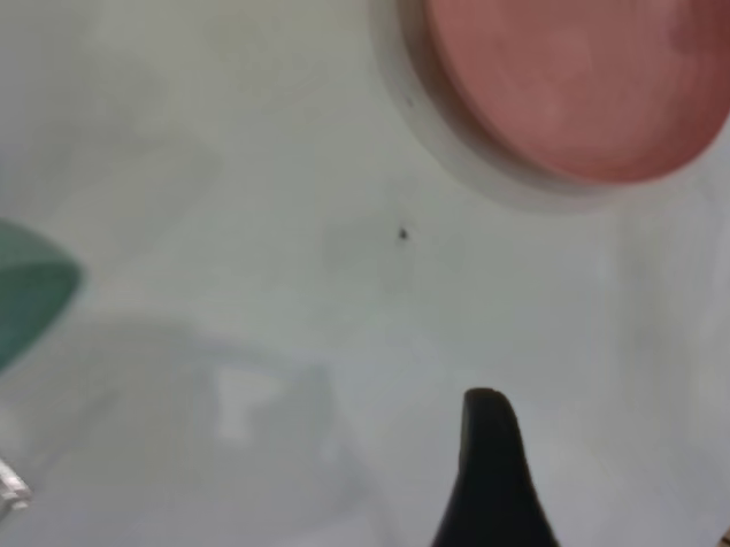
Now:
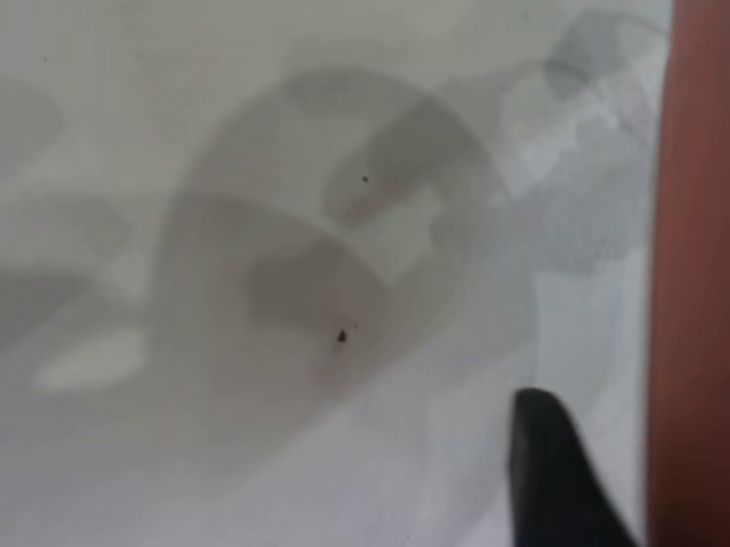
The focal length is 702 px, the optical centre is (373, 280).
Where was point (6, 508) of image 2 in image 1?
[160, 382]
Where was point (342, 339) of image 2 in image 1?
[403, 236]
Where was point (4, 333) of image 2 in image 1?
[141, 251]
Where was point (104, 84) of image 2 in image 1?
[188, 51]
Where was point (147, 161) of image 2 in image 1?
[229, 108]
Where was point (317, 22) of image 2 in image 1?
out of view
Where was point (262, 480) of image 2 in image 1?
[353, 357]
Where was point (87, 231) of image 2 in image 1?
[191, 168]
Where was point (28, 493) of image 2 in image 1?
[175, 370]
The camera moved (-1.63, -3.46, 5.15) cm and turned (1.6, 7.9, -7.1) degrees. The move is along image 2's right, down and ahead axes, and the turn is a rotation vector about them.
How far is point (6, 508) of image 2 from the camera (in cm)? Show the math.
Match in image 1: (160, 382)
Lens distortion: small
Without the rotation = (160, 382) rotated by (-1.6, -7.9, 7.1) degrees = (35, 373)
Parallax in y = 373 - 508 = -135 px
Pixels from centre = 373 - 280 = 93 px
Depth = (focal length * move down - pixels from centre * move ahead) / parallax = (702 * (-3.46) - 93 * 5.15) / (-135) = (-2428.92 - 478.95) / (-135) = -2907.87 / (-135) = 21.5 cm
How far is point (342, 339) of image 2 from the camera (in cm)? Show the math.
Match in image 1: (403, 236)
Lens distortion: small
Without the rotation = (403, 236) rotated by (-1.6, -7.9, 7.1) degrees = (310, 254)
Parallax in y = 254 - 339 = -85 px
Pixels from centre = 254 - 280 = -26 px
Depth = (focal length * move down - pixels from centre * move ahead) / parallax = (702 * (-3.46) - (-26) * 5.15) / (-85) = (-2428.92 - (-133.9)) / (-85) = -2295.02 / (-85) = 27.0 cm
